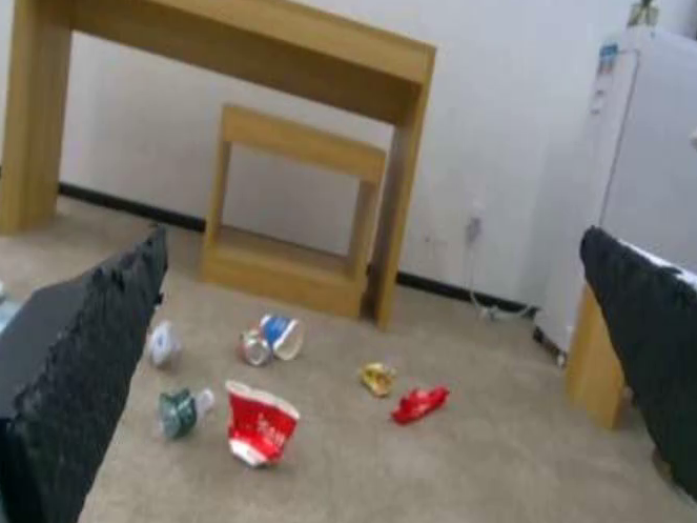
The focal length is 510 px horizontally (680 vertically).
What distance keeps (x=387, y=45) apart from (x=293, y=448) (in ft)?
3.462

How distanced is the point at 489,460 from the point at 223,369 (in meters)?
0.669

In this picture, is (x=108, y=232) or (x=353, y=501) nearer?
(x=353, y=501)

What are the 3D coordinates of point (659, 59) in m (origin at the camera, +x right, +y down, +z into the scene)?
(1.098, -0.537, 1.803)

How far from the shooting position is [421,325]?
6.496 ft

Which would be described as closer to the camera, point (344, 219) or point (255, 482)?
point (255, 482)

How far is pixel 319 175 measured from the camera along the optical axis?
2289mm

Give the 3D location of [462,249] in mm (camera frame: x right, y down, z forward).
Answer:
(533, -43, 2424)

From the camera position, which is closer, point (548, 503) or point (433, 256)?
point (548, 503)

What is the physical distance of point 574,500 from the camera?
3.860ft

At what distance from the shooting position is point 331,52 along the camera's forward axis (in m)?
1.657

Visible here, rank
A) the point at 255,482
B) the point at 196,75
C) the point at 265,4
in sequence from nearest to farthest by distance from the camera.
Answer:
the point at 255,482 → the point at 265,4 → the point at 196,75

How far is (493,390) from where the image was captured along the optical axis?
160.2 cm

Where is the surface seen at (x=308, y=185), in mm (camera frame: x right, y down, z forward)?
(-185, -258, 2291)

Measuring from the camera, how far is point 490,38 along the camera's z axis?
2300 millimetres

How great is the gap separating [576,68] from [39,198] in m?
2.322

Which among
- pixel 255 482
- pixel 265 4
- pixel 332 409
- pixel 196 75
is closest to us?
pixel 255 482

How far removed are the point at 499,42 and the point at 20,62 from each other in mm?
1897

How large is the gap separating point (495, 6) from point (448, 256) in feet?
2.864

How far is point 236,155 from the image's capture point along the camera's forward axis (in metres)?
2.240

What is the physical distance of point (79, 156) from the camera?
2173 mm

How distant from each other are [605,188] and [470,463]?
42.72 inches

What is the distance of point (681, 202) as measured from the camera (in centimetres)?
189.5
